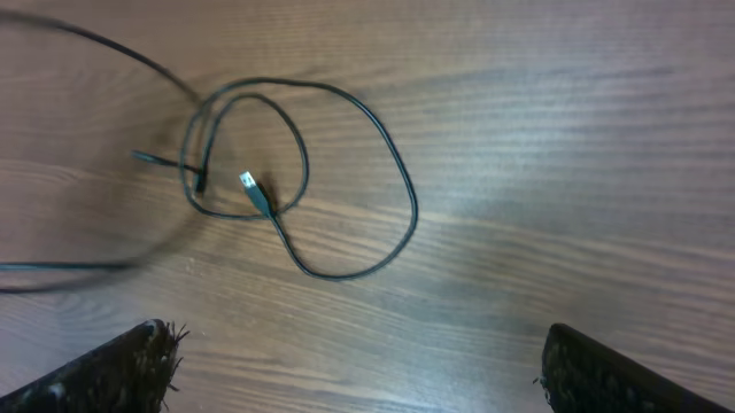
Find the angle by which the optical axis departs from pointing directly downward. approx. 20°
